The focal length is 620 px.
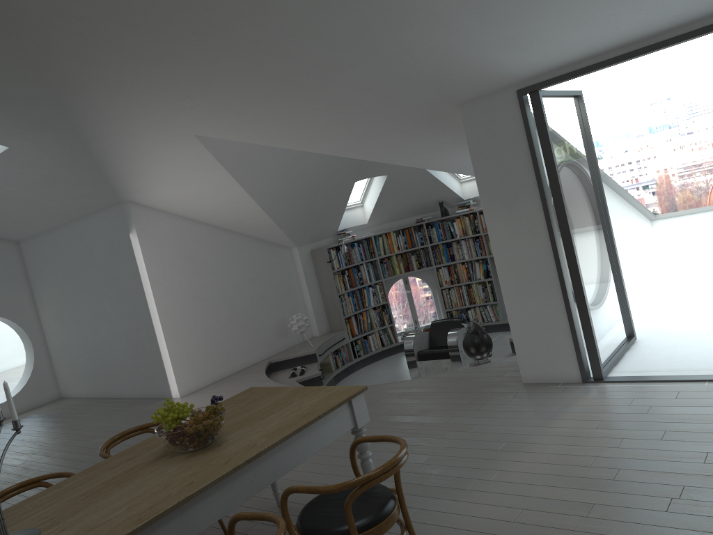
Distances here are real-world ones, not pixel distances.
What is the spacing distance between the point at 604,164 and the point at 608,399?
18.5 m

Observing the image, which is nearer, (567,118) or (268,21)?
(268,21)

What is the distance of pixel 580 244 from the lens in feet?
81.1

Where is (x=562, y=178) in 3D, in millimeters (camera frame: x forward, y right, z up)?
(25251, 8446, 2875)

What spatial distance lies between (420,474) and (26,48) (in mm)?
4133

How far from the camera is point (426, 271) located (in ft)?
35.5

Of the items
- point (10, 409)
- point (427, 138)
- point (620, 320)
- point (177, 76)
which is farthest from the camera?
point (620, 320)

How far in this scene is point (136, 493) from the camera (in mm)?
2721

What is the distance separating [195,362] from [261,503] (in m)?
4.28

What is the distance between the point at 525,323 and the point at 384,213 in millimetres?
5464

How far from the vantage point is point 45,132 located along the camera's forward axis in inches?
233

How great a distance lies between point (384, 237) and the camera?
34.2ft

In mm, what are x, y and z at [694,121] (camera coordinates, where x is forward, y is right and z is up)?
(19378, 10614, 3999)

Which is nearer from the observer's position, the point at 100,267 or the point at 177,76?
the point at 177,76

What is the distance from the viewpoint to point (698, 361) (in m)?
4.85

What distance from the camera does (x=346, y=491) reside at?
2943 mm

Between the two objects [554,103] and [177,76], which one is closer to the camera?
[177,76]

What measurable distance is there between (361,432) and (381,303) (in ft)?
22.6

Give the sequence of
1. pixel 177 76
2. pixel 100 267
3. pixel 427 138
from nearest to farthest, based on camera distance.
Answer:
pixel 177 76
pixel 427 138
pixel 100 267

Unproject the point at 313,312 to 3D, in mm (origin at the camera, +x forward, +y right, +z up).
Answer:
(9877, -685, -1015)

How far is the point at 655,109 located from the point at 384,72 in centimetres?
1823

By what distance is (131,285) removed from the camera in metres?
8.14

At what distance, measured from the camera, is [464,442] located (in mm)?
4410
